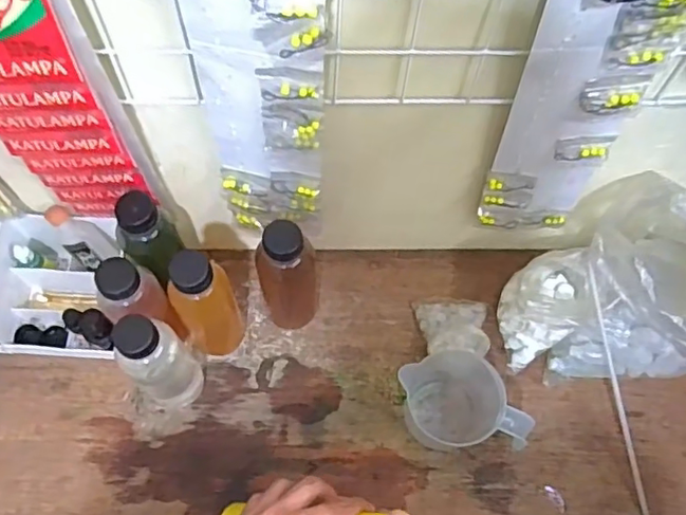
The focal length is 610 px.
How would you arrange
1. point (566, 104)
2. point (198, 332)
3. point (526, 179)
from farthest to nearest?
point (198, 332), point (526, 179), point (566, 104)

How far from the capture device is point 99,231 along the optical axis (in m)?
0.708

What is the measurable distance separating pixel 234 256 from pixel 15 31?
41.0 cm

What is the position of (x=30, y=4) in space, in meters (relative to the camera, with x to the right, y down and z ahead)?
(-0.208, -0.163, 0.424)

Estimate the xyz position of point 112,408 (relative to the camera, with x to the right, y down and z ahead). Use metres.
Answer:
(-0.277, 0.184, 0.705)

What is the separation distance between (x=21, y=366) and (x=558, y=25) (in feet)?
2.215

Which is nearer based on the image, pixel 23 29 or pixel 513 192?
pixel 23 29

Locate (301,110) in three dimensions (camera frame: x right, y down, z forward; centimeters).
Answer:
(-3.4, -11.4, 51.0)

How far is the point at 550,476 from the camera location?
0.694 metres

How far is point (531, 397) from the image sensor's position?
736 millimetres

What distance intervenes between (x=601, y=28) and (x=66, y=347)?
2.117ft

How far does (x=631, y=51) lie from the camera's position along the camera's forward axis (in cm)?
47.7

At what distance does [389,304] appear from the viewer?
30.56 inches

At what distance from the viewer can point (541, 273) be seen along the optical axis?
0.695 meters

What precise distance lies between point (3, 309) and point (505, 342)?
0.600 meters

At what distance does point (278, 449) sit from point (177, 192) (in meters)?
0.319

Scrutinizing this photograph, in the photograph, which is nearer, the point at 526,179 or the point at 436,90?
the point at 436,90

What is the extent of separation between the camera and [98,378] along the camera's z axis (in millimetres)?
720

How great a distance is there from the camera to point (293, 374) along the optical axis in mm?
734

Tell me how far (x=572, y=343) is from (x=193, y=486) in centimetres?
48.0

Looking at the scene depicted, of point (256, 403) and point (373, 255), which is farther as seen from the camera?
point (373, 255)

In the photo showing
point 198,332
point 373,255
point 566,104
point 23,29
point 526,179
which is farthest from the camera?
point 373,255

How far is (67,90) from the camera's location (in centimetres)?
48.4
